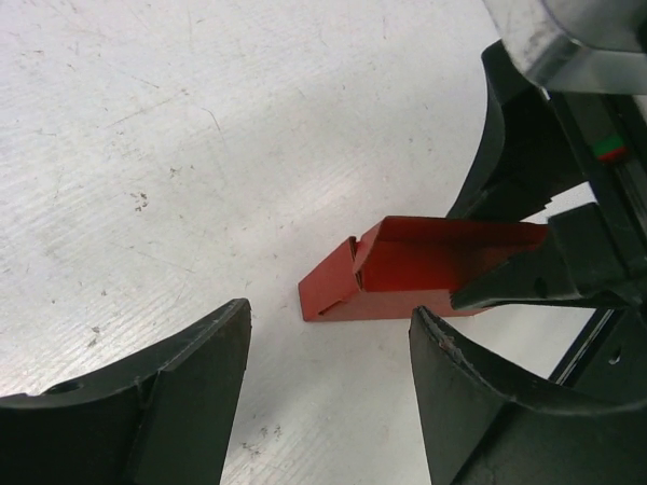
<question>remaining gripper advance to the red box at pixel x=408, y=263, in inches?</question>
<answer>2 in</answer>
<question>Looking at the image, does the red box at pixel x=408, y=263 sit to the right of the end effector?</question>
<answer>Yes</answer>
